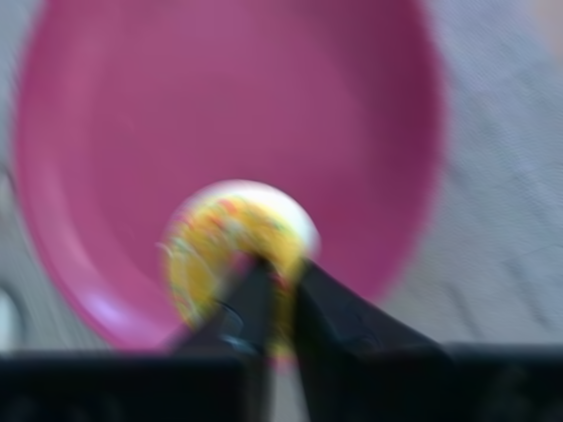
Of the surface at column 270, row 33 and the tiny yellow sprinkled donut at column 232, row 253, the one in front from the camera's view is the tiny yellow sprinkled donut at column 232, row 253.
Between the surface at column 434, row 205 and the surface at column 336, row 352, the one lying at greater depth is the surface at column 434, row 205.
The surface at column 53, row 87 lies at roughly 18.5 cm from the camera.
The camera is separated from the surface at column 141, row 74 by 18.0 cm.
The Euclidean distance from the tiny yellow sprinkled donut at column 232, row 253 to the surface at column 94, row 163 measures 12.8 cm.
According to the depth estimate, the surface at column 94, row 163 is 18.9 cm from the camera.
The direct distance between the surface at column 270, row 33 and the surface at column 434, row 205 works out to 9.6 cm.
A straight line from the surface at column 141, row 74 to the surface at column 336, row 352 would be 16.6 cm long.
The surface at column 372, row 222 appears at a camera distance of 14.5 cm.
